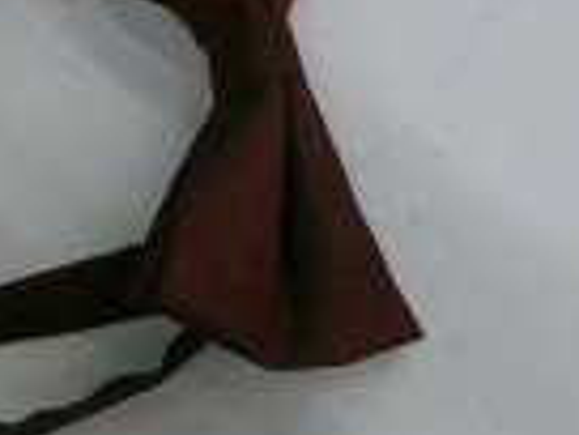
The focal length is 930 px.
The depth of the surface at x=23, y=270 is 0.179m.
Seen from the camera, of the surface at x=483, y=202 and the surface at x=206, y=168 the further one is the surface at x=483, y=202.
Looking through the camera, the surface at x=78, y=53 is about 0.197m away.
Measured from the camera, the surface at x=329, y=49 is 0.208m away.
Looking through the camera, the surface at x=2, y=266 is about 0.179m away.
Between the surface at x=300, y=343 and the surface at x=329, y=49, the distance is 0.073m.
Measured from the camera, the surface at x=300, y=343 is 0.167m away.
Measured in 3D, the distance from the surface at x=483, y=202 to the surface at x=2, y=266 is 0.100m.
